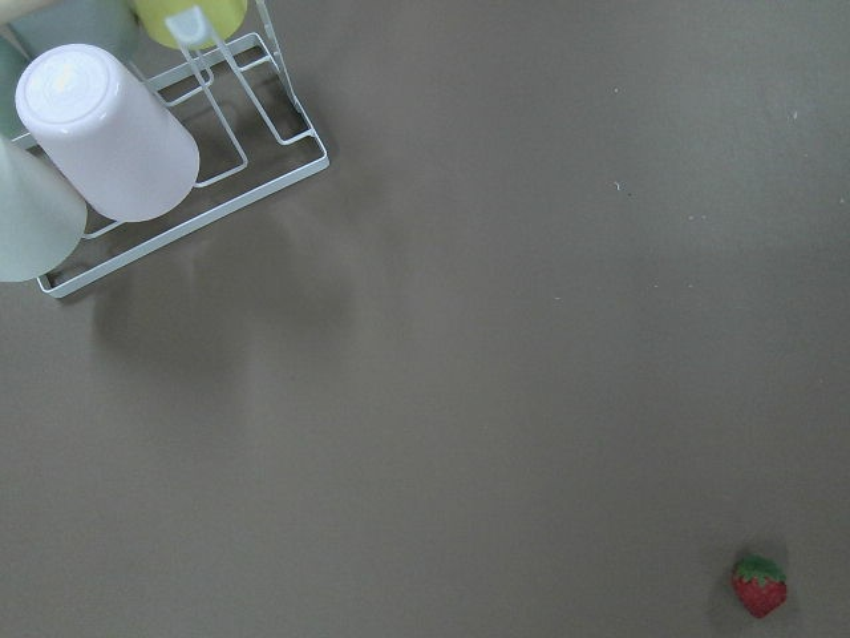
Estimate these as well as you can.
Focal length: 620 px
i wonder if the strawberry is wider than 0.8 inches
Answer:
yes
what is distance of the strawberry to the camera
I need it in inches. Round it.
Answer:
Roughly 15 inches from the viewpoint.
